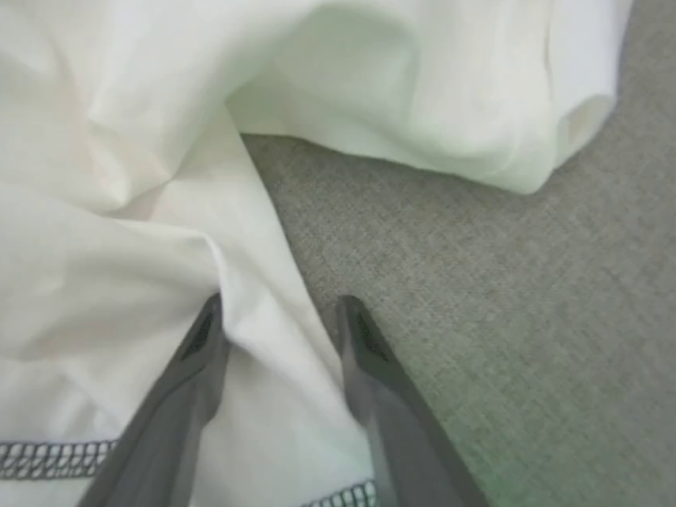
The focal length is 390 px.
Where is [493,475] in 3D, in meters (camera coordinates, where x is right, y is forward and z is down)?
(0.036, 0.095, 0.052)

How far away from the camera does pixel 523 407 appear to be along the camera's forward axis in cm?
10.1

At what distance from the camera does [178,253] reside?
0.301 ft

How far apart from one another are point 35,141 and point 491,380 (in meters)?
0.132

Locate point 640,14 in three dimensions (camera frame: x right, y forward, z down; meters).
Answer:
(0.103, 0.142, -0.082)

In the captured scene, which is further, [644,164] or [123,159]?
[644,164]

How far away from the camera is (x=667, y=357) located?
4.37 inches

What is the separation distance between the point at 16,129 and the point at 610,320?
164 millimetres

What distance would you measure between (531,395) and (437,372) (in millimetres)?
24

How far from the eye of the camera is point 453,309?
4.13 inches

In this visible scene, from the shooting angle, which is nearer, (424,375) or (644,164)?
(424,375)

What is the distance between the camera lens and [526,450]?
0.322ft

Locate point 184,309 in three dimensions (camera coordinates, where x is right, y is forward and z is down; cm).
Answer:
(-3.9, 9.4, 1.4)

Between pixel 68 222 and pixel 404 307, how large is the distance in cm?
8.5

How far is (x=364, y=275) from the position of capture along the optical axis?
104 mm

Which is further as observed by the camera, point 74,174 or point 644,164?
point 644,164

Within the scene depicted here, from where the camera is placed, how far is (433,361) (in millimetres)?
100

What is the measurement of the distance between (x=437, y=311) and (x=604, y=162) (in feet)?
0.225

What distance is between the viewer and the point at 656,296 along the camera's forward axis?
115mm

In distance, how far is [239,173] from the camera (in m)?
0.102

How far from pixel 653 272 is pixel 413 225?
68 mm
